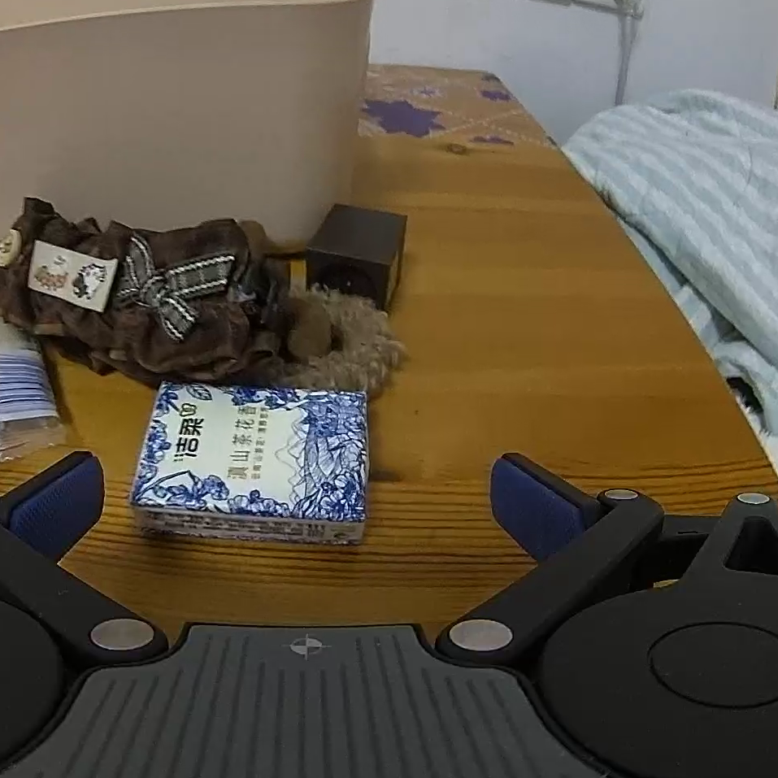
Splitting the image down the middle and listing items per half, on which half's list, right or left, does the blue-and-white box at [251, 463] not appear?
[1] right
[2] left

[1] right

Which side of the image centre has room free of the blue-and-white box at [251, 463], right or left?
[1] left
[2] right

[2] right

